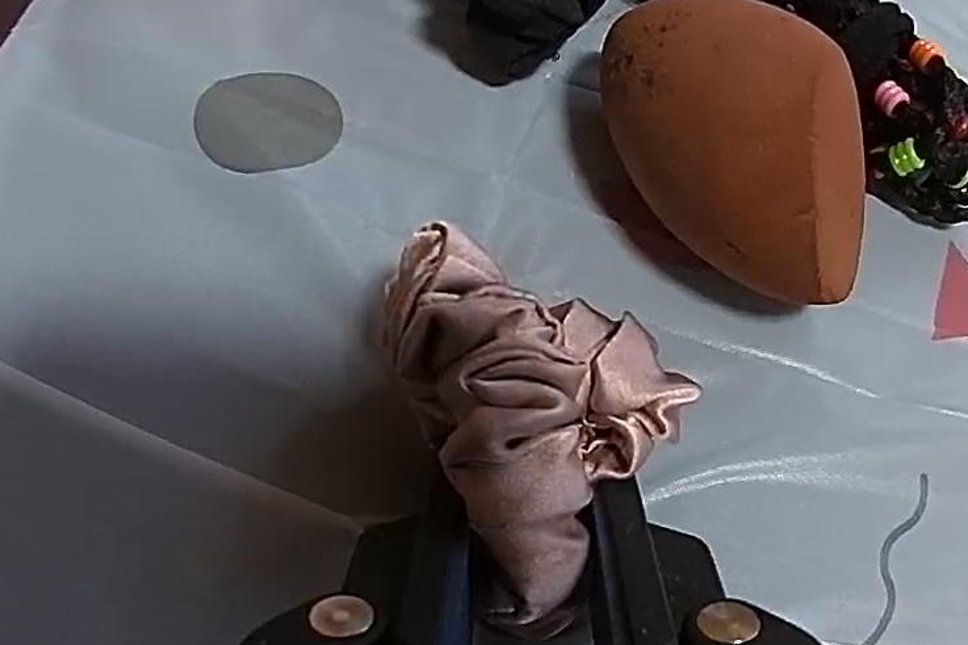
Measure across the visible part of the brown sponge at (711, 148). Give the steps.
Actual size ~ 4.5 cm
Edges: (616, 148), (862, 148)
Apparent size = 862 - 616 = 246 px
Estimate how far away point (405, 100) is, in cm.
16.7
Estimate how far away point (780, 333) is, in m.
0.145
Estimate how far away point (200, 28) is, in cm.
17.3
